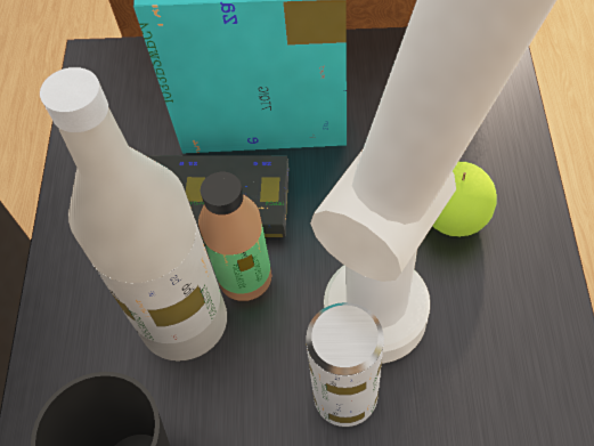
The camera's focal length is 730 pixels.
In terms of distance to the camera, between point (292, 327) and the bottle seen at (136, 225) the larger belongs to point (292, 327).
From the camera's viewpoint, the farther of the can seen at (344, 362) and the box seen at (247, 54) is the box.
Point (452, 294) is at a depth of 65 centimeters.
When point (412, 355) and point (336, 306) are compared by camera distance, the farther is point (412, 355).
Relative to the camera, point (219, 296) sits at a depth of 61 centimeters.
